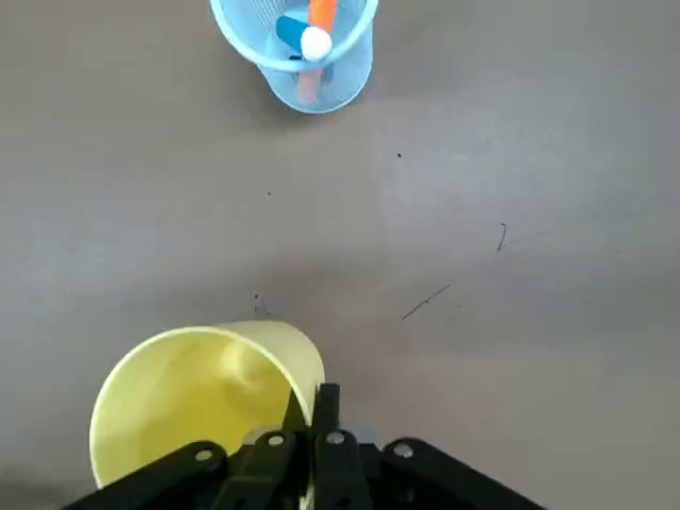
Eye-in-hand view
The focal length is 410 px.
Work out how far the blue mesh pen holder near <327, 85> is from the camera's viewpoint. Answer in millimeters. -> roughly 260 millimetres
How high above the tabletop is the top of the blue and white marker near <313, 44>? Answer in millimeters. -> roughly 119 millimetres
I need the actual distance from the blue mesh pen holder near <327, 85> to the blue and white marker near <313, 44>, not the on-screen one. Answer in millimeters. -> roughly 70 millimetres
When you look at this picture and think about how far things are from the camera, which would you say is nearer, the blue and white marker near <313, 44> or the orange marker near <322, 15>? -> the blue and white marker
